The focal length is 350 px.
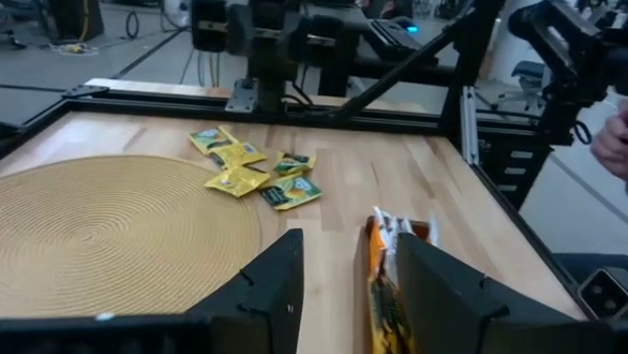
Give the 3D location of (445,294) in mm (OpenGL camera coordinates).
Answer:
(28, -25, -72)

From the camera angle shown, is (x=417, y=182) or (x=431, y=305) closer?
(x=431, y=305)

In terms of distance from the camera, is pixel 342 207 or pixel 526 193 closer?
pixel 342 207

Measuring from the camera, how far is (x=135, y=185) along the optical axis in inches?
18.66

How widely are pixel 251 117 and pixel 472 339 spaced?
644 millimetres

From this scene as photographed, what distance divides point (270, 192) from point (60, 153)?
1.060ft

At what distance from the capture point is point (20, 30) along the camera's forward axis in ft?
12.297

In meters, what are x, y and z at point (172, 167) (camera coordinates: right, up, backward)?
(-0.209, 0.013, -0.517)

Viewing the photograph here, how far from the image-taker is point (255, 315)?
2.27 inches

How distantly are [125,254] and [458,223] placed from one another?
410 millimetres

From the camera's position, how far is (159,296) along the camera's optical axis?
0.330 meters

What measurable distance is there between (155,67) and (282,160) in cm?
337.5

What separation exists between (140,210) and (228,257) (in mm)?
139

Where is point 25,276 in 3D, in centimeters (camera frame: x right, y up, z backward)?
(-27.8, -9.6, -33.6)

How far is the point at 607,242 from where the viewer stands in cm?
166.3

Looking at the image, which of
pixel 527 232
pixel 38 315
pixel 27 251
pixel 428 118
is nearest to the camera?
pixel 38 315

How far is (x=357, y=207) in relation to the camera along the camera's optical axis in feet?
1.573

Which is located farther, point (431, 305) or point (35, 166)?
point (35, 166)

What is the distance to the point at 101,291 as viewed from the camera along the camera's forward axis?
32.9 centimetres

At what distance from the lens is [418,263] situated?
3.37 inches

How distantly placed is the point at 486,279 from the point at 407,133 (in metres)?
0.656

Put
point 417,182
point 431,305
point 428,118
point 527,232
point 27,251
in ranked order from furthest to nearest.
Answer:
point 428,118 → point 417,182 → point 527,232 → point 27,251 → point 431,305

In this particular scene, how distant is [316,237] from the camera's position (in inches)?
16.58
